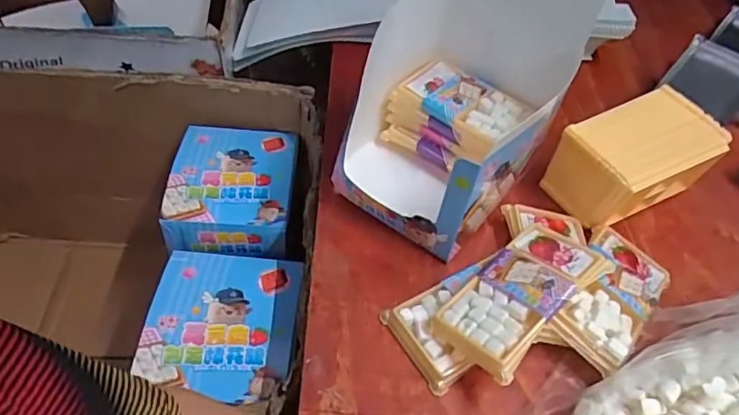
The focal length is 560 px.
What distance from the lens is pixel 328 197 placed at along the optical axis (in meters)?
0.552

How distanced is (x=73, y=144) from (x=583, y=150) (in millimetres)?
651

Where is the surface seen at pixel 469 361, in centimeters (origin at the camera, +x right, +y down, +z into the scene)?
(7.7, 11.8, 42.9)

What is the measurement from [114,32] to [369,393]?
51.1 centimetres

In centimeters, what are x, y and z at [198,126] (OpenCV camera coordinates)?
(-22.6, -10.6, 74.0)

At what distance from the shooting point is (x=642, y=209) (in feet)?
1.827

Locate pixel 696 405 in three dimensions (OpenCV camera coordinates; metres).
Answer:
(0.220, 0.133, 0.378)

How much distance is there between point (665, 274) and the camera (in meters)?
0.501

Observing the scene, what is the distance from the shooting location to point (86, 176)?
80.1cm

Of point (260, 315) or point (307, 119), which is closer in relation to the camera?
point (260, 315)

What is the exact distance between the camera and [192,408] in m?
0.316

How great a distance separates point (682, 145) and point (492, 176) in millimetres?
200

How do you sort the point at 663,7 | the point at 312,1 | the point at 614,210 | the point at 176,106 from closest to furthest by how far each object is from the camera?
1. the point at 614,210
2. the point at 176,106
3. the point at 312,1
4. the point at 663,7

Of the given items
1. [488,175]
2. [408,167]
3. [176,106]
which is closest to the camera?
[488,175]

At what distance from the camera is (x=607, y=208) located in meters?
0.511

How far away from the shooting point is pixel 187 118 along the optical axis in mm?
743

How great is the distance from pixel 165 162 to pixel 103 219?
0.167 m

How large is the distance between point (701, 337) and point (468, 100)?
0.282m

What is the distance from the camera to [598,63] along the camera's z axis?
71.2cm

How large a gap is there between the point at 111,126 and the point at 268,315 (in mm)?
377

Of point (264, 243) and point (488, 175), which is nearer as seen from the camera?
point (488, 175)

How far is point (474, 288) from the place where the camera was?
1.479 ft
